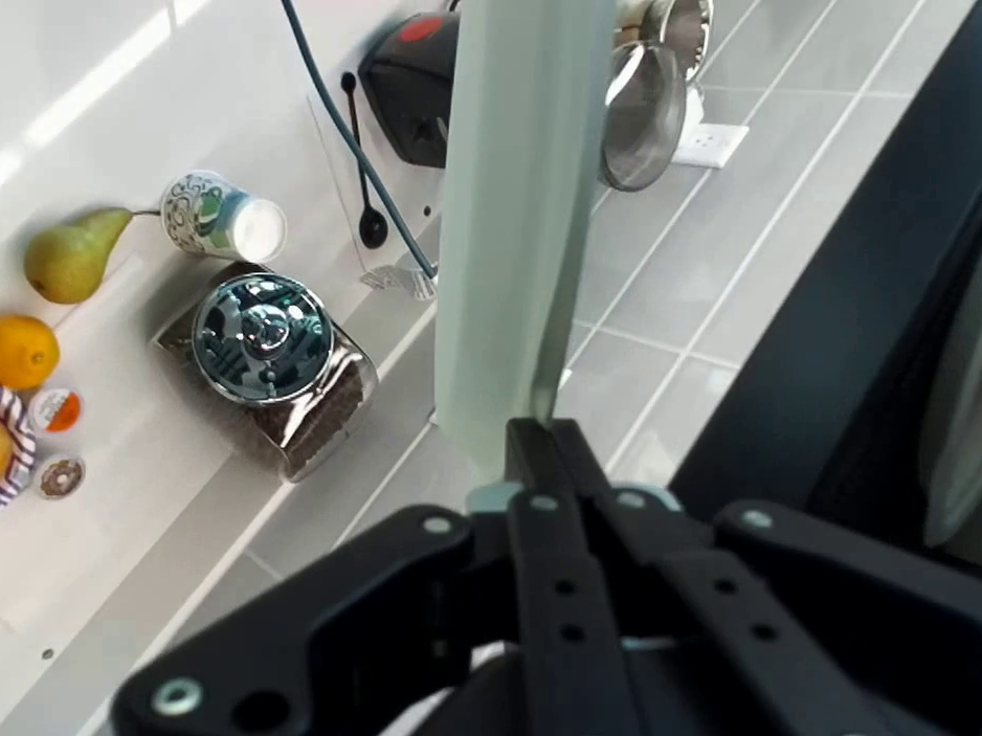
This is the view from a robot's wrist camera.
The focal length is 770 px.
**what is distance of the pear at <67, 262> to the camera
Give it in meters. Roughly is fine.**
0.67 meters

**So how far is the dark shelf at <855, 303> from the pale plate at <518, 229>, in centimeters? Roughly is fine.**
22 centimeters

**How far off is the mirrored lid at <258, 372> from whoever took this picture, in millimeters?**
697 millimeters

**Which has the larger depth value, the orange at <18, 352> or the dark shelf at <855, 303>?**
the orange

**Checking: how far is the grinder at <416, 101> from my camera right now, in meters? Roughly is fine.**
0.85 meters

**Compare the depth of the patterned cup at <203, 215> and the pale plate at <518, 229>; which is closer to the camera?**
the pale plate

